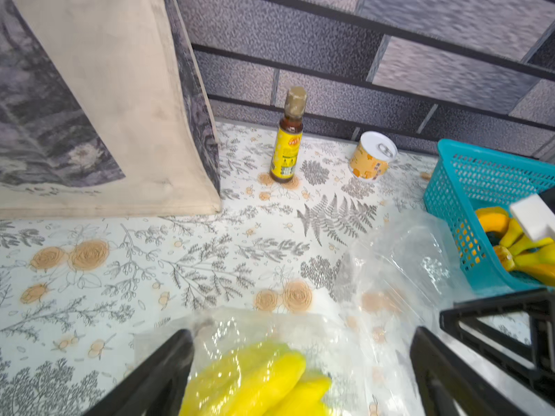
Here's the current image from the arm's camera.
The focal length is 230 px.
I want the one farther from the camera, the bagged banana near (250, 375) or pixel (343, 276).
pixel (343, 276)

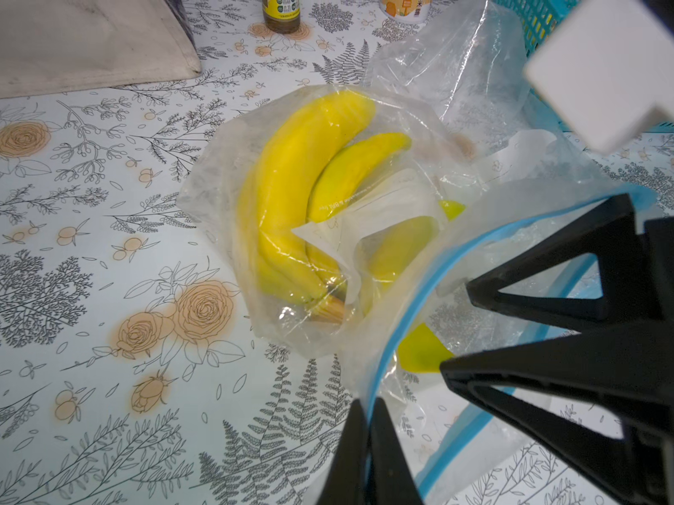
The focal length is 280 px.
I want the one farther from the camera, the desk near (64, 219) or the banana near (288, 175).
desk

